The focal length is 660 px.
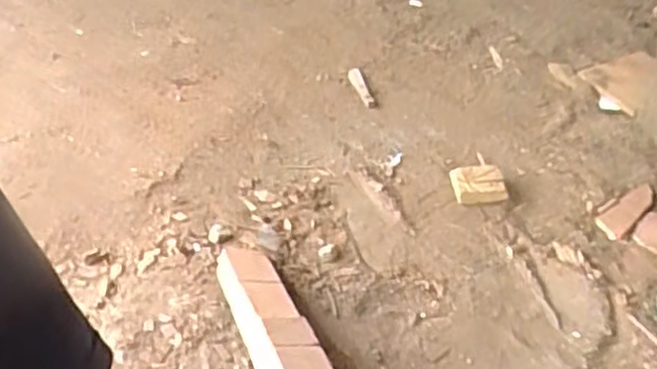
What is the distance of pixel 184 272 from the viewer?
2.536ft

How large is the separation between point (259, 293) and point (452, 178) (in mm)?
326

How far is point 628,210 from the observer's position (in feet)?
2.725

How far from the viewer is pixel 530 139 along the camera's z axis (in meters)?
0.935

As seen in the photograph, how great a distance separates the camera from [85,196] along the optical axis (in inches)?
34.96

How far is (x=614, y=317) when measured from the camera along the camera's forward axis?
72.5 cm

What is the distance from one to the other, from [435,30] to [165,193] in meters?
0.585

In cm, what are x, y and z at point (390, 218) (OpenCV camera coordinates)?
(7.8, 4.3, 83.4)

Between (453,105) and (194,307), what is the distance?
20.28 inches

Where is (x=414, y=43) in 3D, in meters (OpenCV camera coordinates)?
(0.148, -0.243, 1.135)

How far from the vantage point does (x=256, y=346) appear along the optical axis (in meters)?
0.622

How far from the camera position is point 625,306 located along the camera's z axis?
734 millimetres

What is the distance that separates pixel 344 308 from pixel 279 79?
49.0 cm

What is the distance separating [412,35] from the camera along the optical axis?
3.775 feet

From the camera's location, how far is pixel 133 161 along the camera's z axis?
3.087 ft

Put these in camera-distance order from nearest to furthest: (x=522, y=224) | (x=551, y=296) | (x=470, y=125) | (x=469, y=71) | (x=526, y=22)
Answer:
(x=551, y=296) < (x=522, y=224) < (x=470, y=125) < (x=469, y=71) < (x=526, y=22)

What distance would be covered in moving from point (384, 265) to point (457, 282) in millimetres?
86

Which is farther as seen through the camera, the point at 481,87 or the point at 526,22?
the point at 526,22

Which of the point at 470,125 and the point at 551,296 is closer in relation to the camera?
the point at 551,296

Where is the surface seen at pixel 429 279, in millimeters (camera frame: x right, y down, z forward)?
(116, 109, 758)

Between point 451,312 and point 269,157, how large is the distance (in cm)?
35.3

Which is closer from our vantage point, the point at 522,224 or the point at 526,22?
the point at 522,224

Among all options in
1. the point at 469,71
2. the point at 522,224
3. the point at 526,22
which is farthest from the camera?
the point at 526,22
